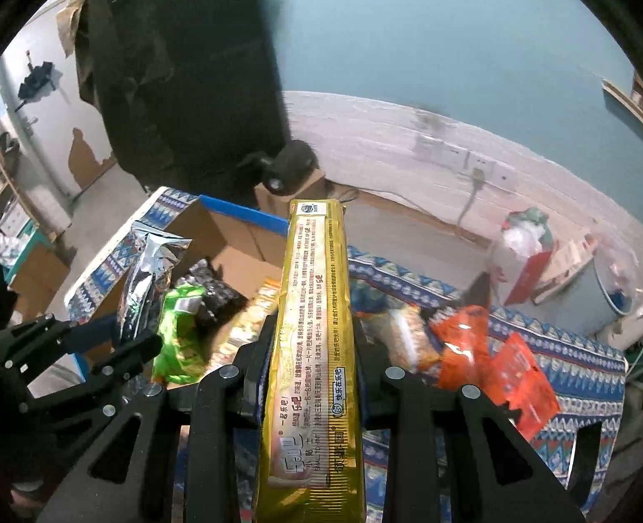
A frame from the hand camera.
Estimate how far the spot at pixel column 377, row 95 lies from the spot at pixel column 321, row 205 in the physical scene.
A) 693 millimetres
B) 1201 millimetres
A) 693 millimetres
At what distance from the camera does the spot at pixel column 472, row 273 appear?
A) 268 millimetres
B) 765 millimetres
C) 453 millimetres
B) 765 millimetres
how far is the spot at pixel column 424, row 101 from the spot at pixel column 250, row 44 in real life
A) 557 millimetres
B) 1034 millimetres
A) 557 millimetres
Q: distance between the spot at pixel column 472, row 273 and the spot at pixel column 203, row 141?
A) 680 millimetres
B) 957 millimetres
B) 957 millimetres
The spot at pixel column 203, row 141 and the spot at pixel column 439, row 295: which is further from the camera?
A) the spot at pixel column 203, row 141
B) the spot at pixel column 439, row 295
A) the spot at pixel column 203, row 141
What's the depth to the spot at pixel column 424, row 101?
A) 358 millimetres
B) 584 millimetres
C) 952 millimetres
B) 584 millimetres
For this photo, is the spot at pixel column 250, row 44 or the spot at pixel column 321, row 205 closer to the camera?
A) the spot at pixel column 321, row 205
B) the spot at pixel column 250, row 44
A) the spot at pixel column 321, row 205
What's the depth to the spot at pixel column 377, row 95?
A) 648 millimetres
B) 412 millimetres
A) 648 millimetres
